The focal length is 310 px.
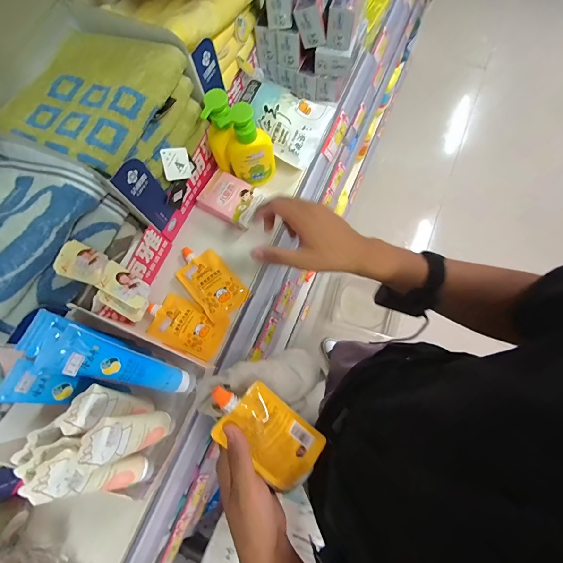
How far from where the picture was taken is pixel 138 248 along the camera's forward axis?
442 mm

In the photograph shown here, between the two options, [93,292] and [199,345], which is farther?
[199,345]

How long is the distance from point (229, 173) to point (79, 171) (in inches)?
9.24

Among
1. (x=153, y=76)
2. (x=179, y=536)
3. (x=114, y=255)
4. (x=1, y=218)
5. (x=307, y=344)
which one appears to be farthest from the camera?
(x=307, y=344)

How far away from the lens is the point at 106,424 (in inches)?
11.80

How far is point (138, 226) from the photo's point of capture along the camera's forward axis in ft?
1.45

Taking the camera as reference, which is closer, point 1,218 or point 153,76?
point 1,218

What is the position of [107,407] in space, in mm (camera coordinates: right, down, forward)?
(-191, 138, 337)

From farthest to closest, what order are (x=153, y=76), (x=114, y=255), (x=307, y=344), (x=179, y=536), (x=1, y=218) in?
(x=307, y=344) > (x=179, y=536) > (x=114, y=255) > (x=153, y=76) > (x=1, y=218)

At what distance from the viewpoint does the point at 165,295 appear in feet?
1.62

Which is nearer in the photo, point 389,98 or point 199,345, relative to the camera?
point 199,345

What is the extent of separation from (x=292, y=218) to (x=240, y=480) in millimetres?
284

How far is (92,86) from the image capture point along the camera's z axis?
14.65 inches

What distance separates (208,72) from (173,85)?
7.8 centimetres

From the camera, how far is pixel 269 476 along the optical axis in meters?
0.33

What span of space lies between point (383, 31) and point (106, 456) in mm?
930

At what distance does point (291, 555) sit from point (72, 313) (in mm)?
364

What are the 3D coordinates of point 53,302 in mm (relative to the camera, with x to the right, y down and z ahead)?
(-260, 24, 350)

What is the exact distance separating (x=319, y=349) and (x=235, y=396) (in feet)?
4.03

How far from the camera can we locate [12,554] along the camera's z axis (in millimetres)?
337

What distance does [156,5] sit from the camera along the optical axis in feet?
1.56

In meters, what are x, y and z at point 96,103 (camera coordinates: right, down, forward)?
(-0.217, -0.209, 0.360)

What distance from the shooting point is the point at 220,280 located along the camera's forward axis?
1.590 feet
